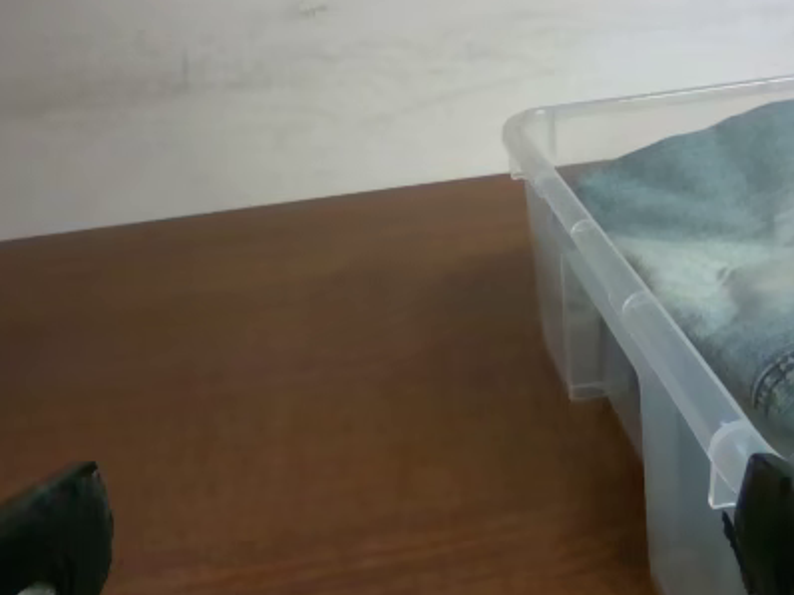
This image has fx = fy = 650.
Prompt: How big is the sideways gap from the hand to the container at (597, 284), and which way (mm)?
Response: 57 millimeters to the right

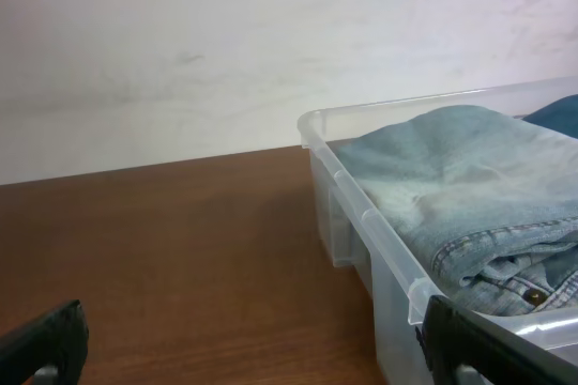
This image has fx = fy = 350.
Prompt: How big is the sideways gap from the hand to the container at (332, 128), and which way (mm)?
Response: 80 millimeters to the right

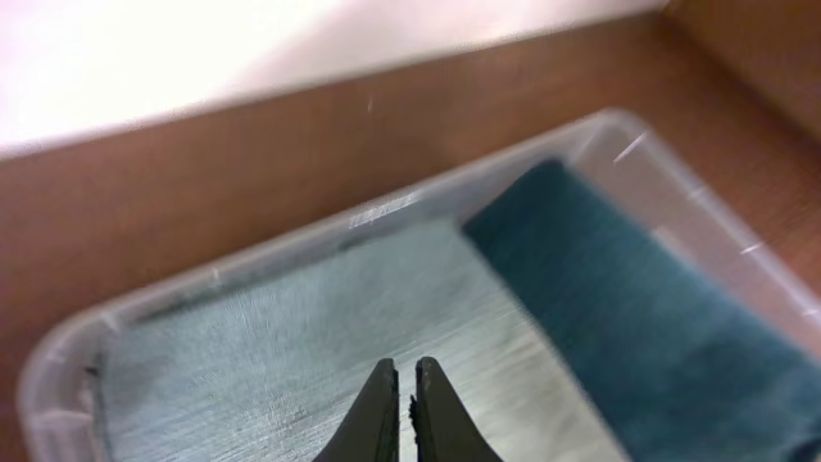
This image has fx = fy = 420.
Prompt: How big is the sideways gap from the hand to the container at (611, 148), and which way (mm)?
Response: 161 millimeters to the right

